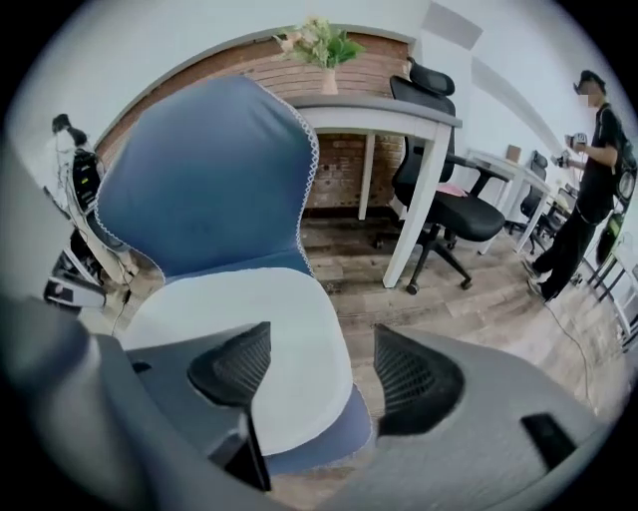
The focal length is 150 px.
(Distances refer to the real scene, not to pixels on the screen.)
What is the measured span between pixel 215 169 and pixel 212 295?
0.244m

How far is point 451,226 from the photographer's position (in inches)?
18.77

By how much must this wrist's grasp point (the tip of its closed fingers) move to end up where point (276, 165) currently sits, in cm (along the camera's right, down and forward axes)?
(-7.0, -20.4, 12.8)

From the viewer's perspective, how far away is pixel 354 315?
2.207 feet

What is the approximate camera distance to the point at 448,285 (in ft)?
2.451

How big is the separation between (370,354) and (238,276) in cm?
58.2

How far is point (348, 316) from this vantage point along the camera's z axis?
2.203ft

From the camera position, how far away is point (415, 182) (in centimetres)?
71.3

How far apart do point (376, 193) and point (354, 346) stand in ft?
3.820

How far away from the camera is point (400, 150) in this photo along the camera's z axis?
97.6 cm

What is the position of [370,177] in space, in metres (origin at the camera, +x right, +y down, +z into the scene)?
(0.384, -0.589, 1.083)

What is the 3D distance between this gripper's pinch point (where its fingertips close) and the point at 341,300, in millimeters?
668

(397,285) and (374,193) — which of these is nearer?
(397,285)

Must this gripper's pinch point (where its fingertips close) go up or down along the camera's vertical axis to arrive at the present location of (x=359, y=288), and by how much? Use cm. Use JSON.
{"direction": "down", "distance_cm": 14.5}

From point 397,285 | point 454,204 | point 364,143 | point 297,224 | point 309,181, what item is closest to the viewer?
point 309,181

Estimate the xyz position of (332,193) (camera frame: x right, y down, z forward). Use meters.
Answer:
(0.093, -0.492, 1.207)

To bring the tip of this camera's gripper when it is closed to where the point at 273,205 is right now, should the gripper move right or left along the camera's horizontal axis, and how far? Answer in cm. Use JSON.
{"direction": "left", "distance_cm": 8.6}

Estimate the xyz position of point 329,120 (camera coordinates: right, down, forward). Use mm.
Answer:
(20, -325, 302)

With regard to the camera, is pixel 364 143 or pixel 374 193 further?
pixel 374 193

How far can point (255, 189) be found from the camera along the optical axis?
0.254m

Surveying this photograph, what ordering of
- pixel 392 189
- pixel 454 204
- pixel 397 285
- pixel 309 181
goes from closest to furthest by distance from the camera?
pixel 309 181, pixel 454 204, pixel 397 285, pixel 392 189

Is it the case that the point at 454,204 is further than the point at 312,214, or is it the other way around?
the point at 312,214

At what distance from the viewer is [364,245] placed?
105.2cm

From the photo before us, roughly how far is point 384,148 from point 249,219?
1.185m

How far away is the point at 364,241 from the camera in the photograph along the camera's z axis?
3.554 ft

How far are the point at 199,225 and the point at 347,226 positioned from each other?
109.7 cm

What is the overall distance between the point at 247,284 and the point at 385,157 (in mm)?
1276
